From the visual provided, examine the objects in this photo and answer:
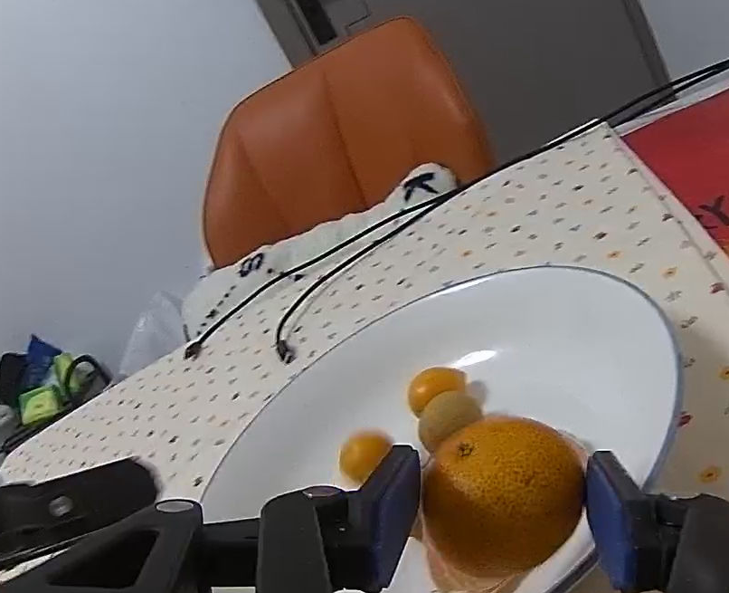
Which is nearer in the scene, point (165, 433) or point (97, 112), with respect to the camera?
point (165, 433)

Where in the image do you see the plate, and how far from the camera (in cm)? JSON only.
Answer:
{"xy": [570, 319], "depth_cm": 26.7}

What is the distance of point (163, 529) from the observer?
0.089m

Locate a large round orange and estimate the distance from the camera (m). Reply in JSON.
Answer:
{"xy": [506, 491], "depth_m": 0.121}

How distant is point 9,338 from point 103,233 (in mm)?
545

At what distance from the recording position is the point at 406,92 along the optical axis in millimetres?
845

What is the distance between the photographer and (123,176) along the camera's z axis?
181.1cm

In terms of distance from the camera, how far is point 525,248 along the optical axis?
41.5 centimetres

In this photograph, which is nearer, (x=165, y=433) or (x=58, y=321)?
(x=165, y=433)

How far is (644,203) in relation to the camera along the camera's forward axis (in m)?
0.370

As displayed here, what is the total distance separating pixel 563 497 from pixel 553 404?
0.458ft

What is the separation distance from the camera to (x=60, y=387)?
1864mm

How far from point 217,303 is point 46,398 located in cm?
122.6

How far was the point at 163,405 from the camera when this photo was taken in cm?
53.3

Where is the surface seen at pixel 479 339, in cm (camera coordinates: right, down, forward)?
(5.2, 1.9, 30.4)

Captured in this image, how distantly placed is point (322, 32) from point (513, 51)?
49.1 cm

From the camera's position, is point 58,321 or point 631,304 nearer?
point 631,304

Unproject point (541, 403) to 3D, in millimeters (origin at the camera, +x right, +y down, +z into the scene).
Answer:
(70, 43, 261)

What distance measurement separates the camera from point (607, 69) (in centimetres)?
163.0
